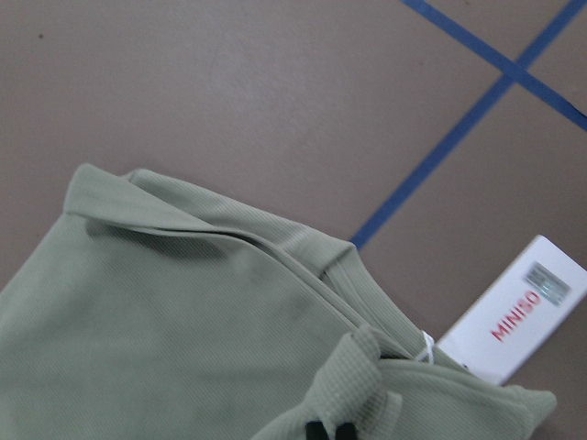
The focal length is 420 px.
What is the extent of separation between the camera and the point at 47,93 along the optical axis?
14.10 inches

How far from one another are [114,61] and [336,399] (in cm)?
32.3

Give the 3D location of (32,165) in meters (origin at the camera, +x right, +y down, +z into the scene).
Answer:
(-0.214, -0.044, 0.346)

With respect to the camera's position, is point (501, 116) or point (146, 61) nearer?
point (501, 116)

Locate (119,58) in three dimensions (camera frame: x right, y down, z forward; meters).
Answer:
(-0.145, -0.133, 0.352)

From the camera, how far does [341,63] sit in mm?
313

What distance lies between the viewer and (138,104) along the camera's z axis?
339 millimetres

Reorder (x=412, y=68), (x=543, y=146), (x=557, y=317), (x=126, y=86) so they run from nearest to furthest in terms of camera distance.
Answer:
(x=557, y=317) → (x=543, y=146) → (x=412, y=68) → (x=126, y=86)

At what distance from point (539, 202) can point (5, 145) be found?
411 mm

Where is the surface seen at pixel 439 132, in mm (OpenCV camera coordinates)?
(99, -59, 289)

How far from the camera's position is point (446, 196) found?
27.9cm

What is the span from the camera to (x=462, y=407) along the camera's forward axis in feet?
0.822

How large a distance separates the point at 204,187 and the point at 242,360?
0.126m

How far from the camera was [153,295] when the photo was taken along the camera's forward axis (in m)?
0.301

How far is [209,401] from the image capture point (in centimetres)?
27.9

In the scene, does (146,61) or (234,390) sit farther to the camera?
(146,61)

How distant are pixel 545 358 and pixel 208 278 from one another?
0.217 m

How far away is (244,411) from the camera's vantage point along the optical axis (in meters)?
0.273

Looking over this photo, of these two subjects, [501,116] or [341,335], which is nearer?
[341,335]

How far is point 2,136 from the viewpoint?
1.174ft

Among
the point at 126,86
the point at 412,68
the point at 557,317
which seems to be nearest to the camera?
the point at 557,317

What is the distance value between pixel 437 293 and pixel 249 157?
15.9 centimetres

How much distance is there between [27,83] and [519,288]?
1.357 ft
